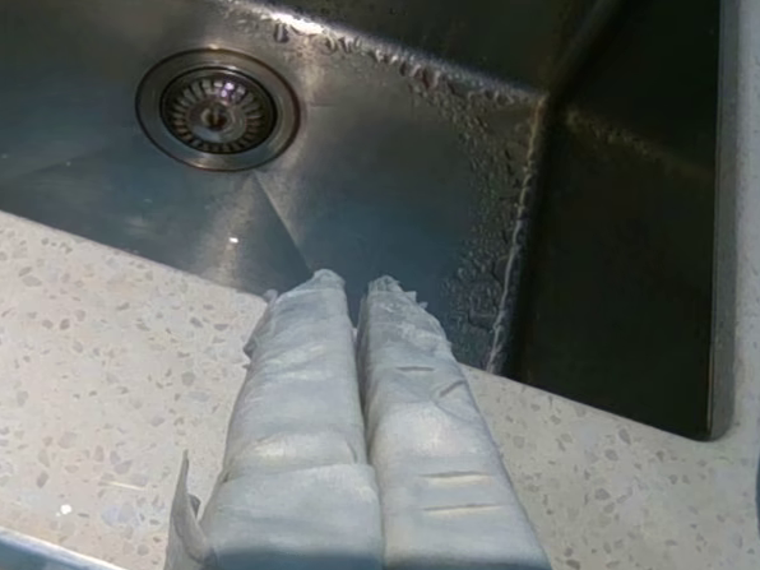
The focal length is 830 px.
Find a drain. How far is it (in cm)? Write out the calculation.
Position in the image: (217, 107)
Opposite edges: (138, 110), (296, 110)
Span in the image = 296 − 138 = 158 px
Physical span ≈ 11.5 cm
Depth = focal length × physical span / span in the image = 830 × 11.5 / 158 = 60.4 cm
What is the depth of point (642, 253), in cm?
37.8
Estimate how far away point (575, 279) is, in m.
0.454
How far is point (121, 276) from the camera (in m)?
0.258
